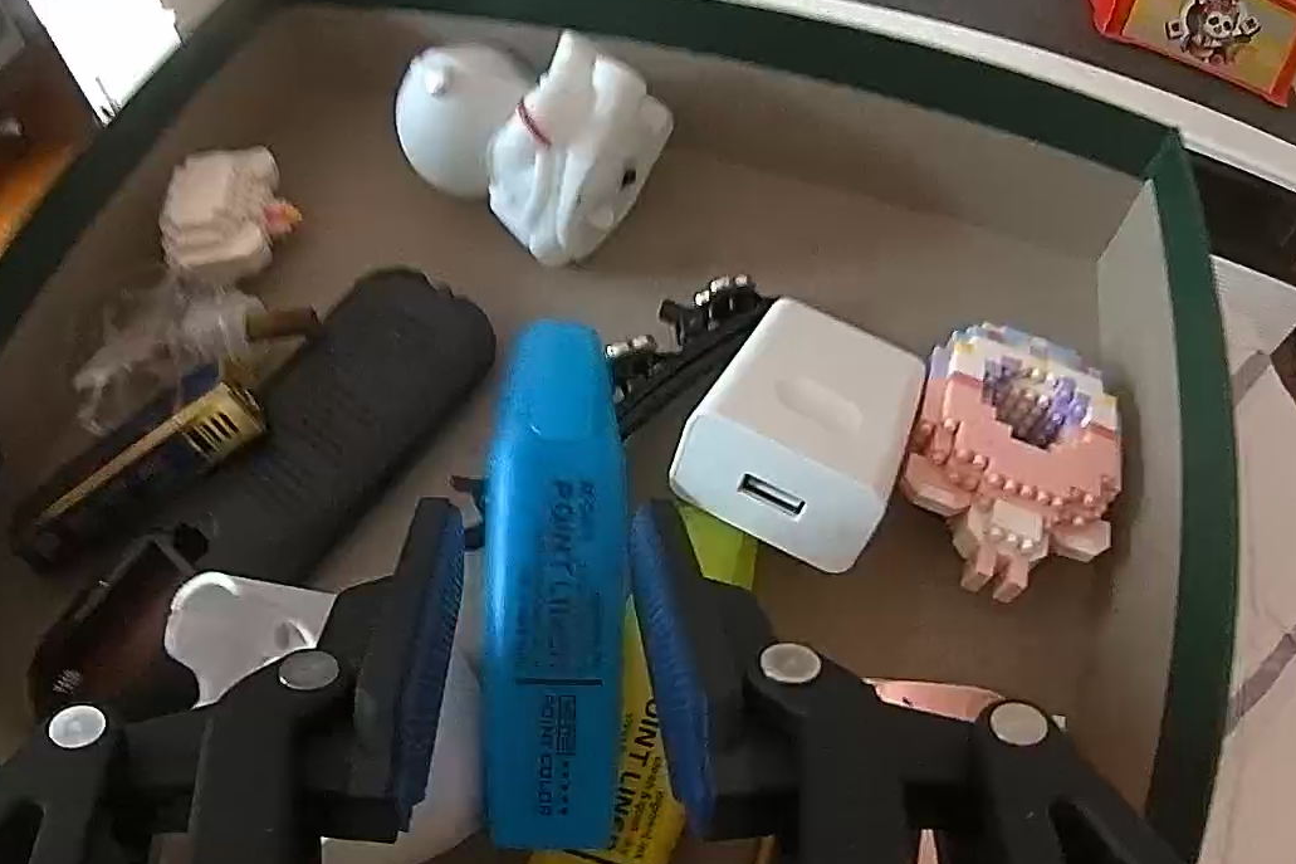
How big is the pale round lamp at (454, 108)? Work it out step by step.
Physical span ~ 4.0 cm
Edges: (426, 182), (480, 43)
Span in pixels = sqrt((480 - 426)**2 + (182 - 43)**2) = 149 px
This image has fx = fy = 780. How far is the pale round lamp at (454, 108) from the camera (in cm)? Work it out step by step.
Distance from the camera = focal length * physical span / span in pixels = 780 * 4.0 / 149 = 20.9 cm
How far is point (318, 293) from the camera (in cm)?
21.0
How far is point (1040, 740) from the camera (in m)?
0.055
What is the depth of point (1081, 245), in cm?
18.4
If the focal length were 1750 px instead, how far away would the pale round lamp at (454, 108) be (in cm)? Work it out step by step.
Distance from the camera = focal length * physical span / span in pixels = 1750 * 4.0 / 149 = 47.0 cm
